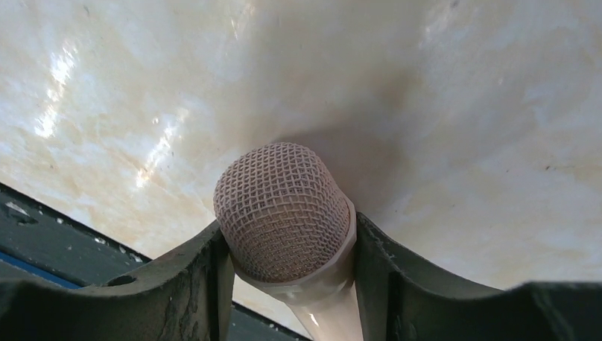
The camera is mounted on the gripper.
distance from camera to the spot at (74, 214)? I need it in centimetres. Return JSON.
=> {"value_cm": 17.5}
Give the depth of the spot at (176, 74) relative to the camera. I need it in centimetres. Return JSON.
=> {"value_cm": 11.6}
distance from the spot at (451, 137) to the spot at (74, 214)? I need it in centimetres. Return JSON.
=> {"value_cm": 19.2}
depth of the spot at (422, 140)
I need it in centimetres. Return JSON.
=> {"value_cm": 12.0}
What depth does the camera see the spot at (451, 137) at? I need it in centimetres. Return JSON.
=> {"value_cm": 11.8}
camera to the spot at (442, 75) distance pls
I need it in centimetres. Return JSON.
=> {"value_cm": 10.4}
the spot at (47, 187) further from lens than the spot at (182, 41)
Return JSON.
=> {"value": true}
